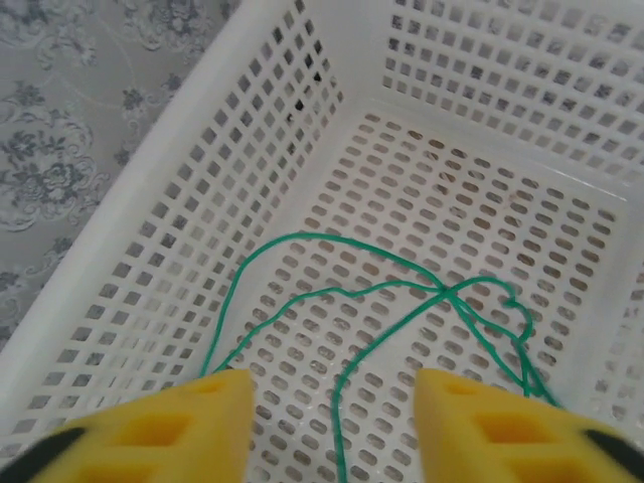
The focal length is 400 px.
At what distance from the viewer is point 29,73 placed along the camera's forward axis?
166 millimetres

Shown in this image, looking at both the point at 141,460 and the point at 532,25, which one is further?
the point at 532,25

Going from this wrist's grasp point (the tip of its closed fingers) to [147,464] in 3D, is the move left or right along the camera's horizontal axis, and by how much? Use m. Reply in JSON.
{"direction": "left", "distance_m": 0.028}

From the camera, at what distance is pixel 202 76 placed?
0.177 meters

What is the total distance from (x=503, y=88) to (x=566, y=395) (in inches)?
6.80

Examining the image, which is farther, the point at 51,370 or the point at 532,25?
the point at 532,25

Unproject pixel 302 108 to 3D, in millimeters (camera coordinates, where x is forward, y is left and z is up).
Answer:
(239, 15, 81)

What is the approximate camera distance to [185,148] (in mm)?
177

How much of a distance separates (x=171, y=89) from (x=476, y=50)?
17.9 centimetres

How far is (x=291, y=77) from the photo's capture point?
21.8 cm

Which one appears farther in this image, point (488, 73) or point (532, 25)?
point (488, 73)

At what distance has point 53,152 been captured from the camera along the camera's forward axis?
19.0 centimetres

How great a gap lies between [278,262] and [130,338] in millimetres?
95

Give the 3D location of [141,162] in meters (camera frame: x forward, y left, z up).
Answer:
(0.168, 0.079, 0.034)

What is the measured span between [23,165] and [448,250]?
22.6 cm

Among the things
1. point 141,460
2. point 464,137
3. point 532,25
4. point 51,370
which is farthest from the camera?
point 464,137

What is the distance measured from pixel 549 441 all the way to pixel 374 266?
18.4cm

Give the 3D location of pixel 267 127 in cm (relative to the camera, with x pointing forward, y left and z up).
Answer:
(21.8, 3.3, 6.3)

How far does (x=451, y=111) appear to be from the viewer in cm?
25.3

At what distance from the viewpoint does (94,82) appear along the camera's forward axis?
0.632ft

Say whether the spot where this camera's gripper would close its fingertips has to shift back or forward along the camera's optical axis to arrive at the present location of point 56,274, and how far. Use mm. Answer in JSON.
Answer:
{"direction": "forward", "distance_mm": 67}

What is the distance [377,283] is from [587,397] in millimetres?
122

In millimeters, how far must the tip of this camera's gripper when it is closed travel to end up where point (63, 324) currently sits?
126

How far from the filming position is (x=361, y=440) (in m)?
0.219

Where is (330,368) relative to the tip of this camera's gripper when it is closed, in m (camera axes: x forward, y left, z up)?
(0.139, -0.001, -0.039)

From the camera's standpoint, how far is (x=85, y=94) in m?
0.191

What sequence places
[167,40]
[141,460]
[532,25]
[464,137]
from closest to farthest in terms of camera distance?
[141,460] → [532,25] → [167,40] → [464,137]
